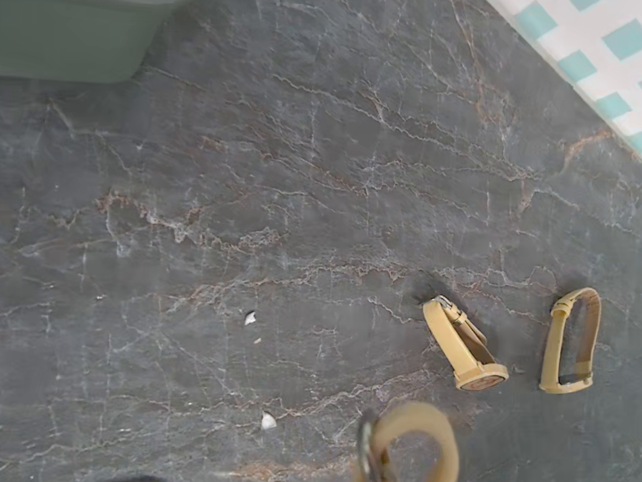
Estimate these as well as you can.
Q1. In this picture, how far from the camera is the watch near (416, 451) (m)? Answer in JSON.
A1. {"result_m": 0.283}

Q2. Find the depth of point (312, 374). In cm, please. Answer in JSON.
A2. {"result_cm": 25.9}

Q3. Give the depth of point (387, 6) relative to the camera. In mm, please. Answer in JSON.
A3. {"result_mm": 303}

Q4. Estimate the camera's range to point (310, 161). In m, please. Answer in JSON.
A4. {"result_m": 0.271}

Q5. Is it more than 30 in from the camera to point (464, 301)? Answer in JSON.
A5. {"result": false}

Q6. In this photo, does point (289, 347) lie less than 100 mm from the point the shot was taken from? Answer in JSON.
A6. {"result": false}

